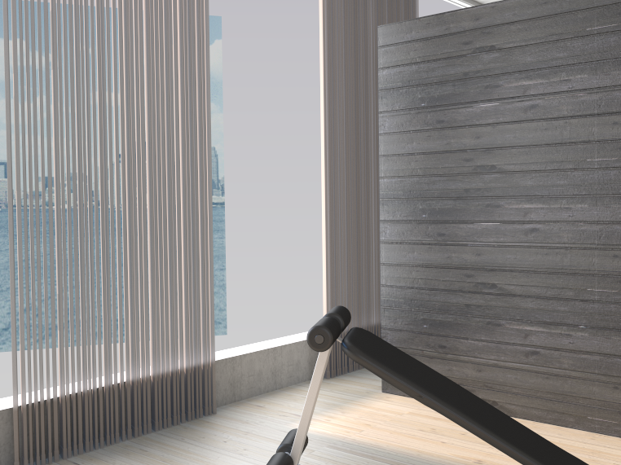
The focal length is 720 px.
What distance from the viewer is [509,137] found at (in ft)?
12.0

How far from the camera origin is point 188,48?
3746mm

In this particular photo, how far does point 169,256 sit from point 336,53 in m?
1.80

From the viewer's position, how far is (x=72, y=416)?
3.28 metres

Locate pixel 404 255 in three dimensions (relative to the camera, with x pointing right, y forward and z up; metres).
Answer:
(0.54, 4.11, -0.13)

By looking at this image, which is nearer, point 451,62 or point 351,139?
point 451,62

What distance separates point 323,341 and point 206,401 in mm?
1863

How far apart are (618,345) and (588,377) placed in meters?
0.22

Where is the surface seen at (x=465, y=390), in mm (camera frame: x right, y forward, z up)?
(527, 2444, -537)

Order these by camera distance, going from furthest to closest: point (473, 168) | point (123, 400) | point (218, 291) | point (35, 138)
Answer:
point (218, 291)
point (473, 168)
point (123, 400)
point (35, 138)

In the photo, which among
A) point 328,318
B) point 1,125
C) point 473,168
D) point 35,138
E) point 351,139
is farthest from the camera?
point 1,125

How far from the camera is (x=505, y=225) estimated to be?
3.69 m

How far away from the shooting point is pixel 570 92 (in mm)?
3446

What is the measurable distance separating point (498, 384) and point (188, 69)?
2.30m

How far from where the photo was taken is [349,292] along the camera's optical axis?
474 centimetres

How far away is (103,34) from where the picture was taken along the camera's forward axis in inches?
132

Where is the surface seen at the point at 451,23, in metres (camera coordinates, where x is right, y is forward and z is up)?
(0.76, 3.85, 1.13)

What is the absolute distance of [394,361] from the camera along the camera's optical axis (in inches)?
90.2

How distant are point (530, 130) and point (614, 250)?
72 centimetres

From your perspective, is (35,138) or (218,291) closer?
(35,138)

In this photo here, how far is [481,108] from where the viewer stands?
375 centimetres

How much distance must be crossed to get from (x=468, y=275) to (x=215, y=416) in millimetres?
1534

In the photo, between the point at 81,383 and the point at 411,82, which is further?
the point at 411,82
